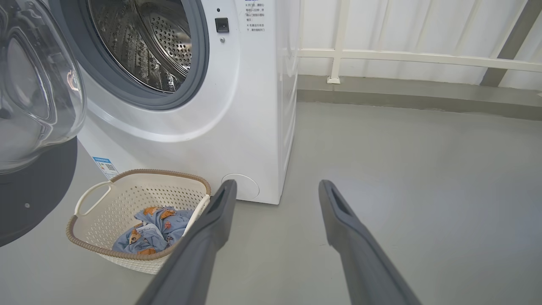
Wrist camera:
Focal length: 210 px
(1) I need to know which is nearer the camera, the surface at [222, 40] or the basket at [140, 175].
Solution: the surface at [222, 40]
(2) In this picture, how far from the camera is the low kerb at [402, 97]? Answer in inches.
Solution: 39.7 in
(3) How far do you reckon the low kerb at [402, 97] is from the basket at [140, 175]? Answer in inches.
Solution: 44.9 in
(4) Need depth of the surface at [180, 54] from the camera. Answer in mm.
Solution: 631 mm
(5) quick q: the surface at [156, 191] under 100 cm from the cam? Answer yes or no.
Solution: yes
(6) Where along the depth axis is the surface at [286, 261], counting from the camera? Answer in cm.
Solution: 46.8 cm
